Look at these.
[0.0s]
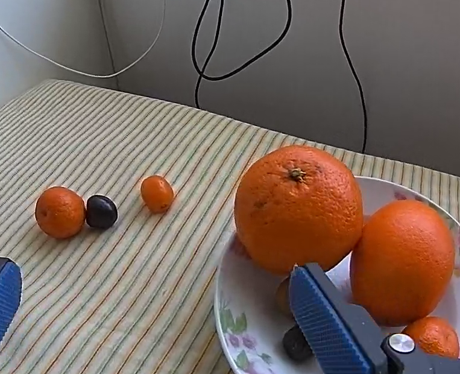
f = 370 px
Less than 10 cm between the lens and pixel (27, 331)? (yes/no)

no

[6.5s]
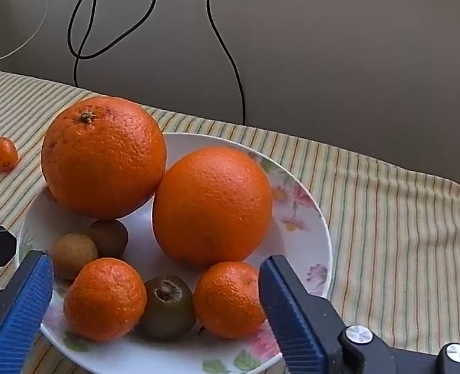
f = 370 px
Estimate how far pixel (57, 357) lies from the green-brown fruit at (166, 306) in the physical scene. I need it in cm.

6.8 cm

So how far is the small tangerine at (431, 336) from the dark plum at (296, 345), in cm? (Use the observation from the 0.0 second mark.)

7.4 cm

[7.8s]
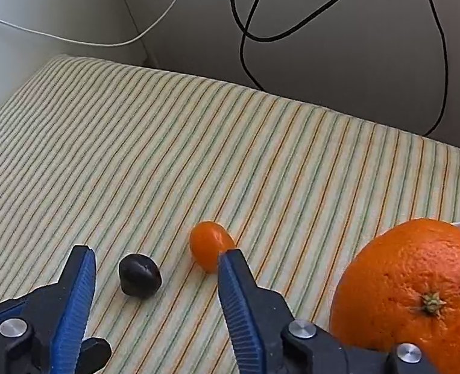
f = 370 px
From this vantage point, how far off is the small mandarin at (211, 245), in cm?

19.6 cm

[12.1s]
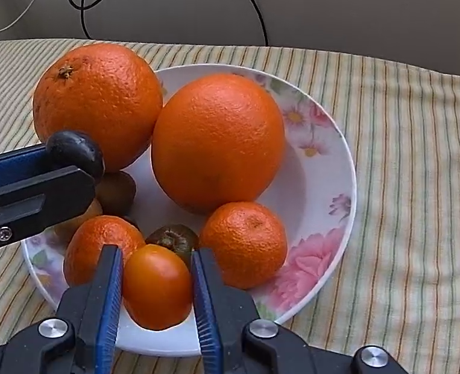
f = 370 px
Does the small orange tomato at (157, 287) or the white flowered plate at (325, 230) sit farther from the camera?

the white flowered plate

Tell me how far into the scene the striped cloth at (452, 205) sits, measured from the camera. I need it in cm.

19.8 cm

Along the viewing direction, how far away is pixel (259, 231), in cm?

15.0 cm

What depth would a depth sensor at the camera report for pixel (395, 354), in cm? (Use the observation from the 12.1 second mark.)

15.5 cm

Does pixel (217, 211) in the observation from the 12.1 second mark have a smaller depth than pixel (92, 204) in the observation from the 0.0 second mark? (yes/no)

yes

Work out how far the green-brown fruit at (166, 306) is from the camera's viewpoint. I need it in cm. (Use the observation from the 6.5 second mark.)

16.9 cm

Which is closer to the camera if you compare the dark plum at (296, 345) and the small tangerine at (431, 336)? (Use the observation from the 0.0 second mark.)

the small tangerine

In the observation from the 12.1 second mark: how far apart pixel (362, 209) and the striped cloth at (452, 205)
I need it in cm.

6.1 cm

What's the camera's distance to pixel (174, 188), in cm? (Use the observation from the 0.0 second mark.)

29.9 cm

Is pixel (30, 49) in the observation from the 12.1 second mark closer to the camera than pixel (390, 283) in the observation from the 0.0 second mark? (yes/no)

no

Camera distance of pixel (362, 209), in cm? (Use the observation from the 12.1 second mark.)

20.3 cm

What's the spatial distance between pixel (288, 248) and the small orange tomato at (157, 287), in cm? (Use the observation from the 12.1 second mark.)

8.1 cm

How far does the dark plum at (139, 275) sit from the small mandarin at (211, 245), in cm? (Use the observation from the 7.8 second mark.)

4.2 cm

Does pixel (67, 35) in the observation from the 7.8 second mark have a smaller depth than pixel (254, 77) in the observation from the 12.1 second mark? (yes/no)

no

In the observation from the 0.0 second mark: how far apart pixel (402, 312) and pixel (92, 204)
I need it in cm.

22.1 cm

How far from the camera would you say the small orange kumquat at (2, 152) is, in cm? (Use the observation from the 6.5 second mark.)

25.2 cm

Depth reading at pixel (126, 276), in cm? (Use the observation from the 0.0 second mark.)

23.9 cm

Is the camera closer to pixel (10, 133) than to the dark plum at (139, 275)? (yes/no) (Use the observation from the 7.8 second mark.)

no

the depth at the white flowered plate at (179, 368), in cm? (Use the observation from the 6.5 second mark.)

15.5 cm

